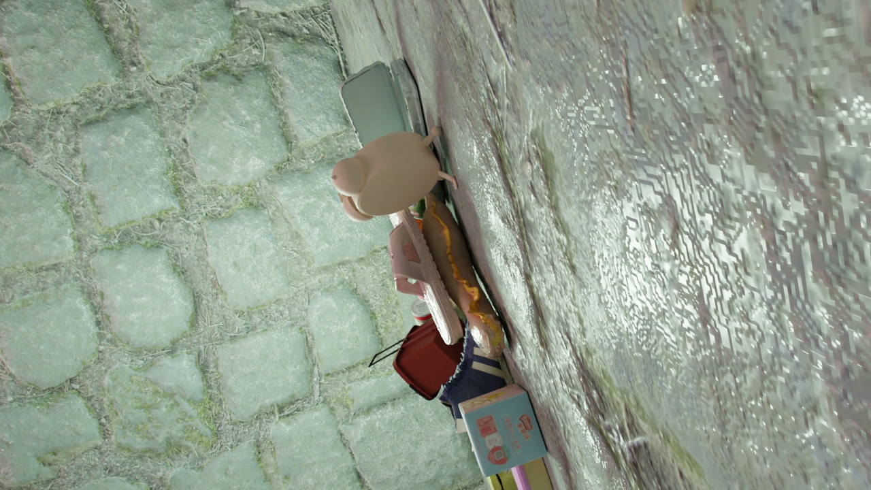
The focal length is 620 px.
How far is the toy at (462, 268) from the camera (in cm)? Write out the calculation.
Edges: (426, 195), (494, 356)
Actual size ≈ 25.9 cm
Size in the image = sqrt((494 - 426)^2 + (356 - 195)^2) = 175 px
Distance from the camera = focal length * actual size / size in the image = 620 * 25.9 / 175 = 91.8 cm
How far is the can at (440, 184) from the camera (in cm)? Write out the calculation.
Edges: (439, 155), (416, 220)
Actual size ≈ 11.2 cm
Size in the image = sqrt((439 - 416)^2 + (220 - 155)^2) = 69 px
Distance from the camera = focal length * actual size / size in the image = 620 * 11.2 / 69 = 100.6 cm
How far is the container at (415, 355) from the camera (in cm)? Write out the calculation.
Edges: (375, 353), (439, 390)
Actual size ≈ 15.1 cm
Size in the image = sqrt((439 - 375)^2 + (390 - 353)^2) = 74 px
Distance from the camera = focal length * actual size / size in the image = 620 * 15.1 / 74 = 126.5 cm
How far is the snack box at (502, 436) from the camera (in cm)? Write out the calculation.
Edges: (490, 392), (516, 466)
Actual size ≈ 11.1 cm
Size in the image = sqrt((516 - 490)^2 + (466 - 392)^2) = 78 px
Distance from the camera = focal length * actual size / size in the image = 620 * 11.1 / 78 = 88.2 cm
